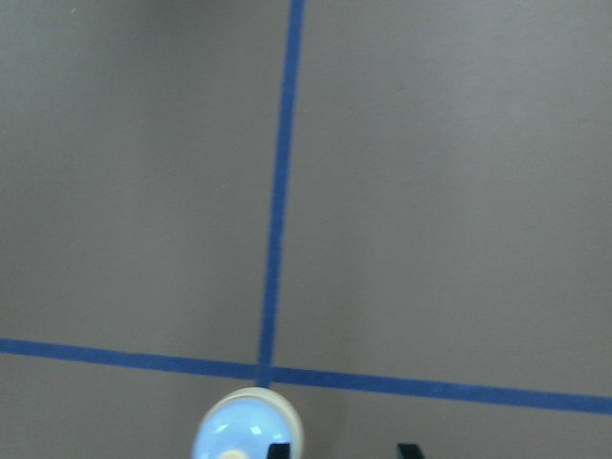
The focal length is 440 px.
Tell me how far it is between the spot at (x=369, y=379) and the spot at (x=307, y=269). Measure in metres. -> 0.084 m
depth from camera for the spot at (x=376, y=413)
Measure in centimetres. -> 29.1 cm
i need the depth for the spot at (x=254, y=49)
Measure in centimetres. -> 32.9 cm
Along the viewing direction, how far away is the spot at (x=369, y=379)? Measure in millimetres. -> 294 mm
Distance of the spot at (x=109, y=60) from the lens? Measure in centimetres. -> 34.7 cm
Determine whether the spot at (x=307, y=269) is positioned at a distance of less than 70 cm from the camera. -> Yes
